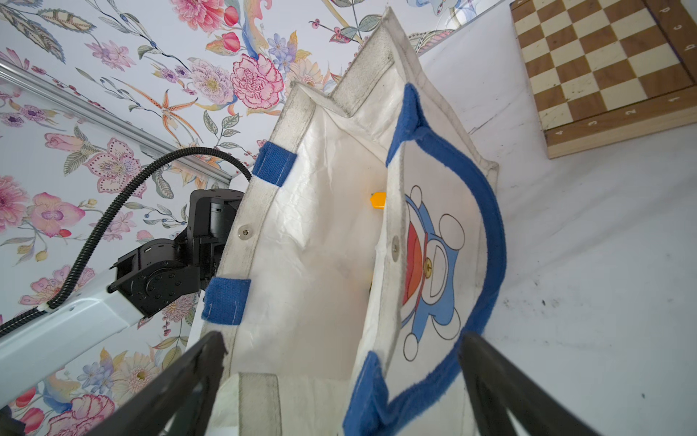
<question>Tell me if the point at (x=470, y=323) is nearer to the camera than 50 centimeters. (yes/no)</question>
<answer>Yes</answer>
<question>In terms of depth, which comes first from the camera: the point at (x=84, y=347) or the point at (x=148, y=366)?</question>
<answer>The point at (x=84, y=347)</answer>
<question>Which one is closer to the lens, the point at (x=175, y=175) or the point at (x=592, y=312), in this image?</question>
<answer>The point at (x=592, y=312)</answer>
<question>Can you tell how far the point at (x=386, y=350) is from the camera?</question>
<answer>12.2 centimeters</answer>
